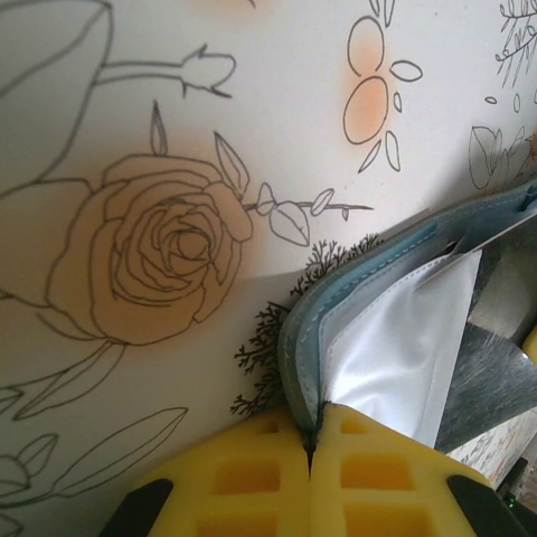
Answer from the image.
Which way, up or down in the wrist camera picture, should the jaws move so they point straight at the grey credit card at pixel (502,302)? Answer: up
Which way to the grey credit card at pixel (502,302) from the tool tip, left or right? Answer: right
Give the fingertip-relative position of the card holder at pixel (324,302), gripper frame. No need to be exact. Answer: right 0.00 metres; up 0.03 metres; forward 0.00 metres
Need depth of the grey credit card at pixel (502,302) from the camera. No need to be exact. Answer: 0.12 metres
